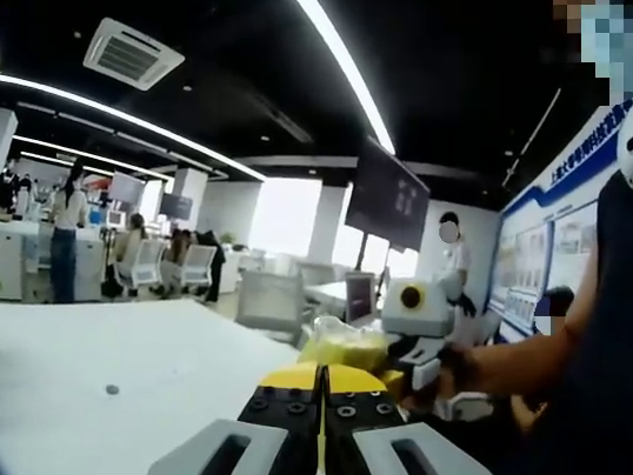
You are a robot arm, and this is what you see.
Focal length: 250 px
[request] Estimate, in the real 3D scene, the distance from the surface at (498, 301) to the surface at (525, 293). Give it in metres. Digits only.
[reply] 0.92
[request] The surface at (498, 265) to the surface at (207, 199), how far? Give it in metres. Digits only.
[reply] 6.78
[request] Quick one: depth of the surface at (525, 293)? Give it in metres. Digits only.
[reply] 1.88
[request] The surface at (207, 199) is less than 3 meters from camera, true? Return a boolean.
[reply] False
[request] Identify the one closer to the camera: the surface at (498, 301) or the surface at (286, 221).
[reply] surface at (498, 301)
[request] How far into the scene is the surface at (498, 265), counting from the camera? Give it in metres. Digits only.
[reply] 3.13
